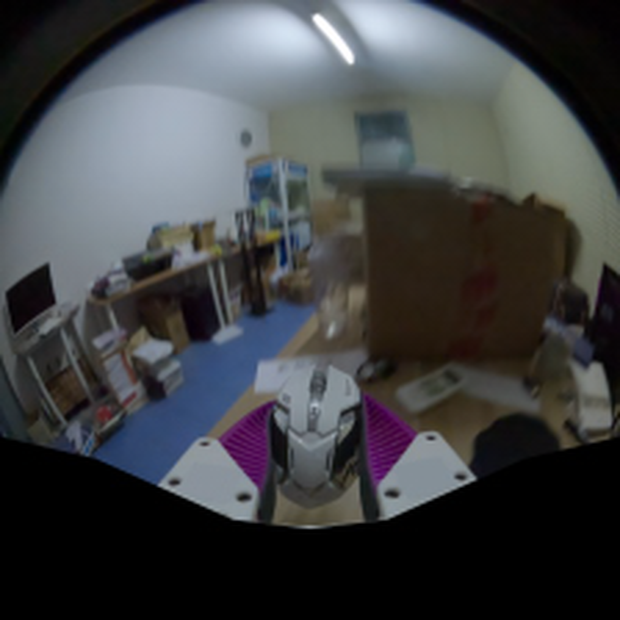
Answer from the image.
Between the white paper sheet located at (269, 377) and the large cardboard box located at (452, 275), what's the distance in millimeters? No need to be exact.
369
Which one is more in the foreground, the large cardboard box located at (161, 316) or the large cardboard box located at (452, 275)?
large cardboard box located at (452, 275)
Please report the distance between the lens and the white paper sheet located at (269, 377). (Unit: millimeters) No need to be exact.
433
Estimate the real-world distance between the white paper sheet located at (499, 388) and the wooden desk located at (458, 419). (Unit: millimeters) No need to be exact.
119
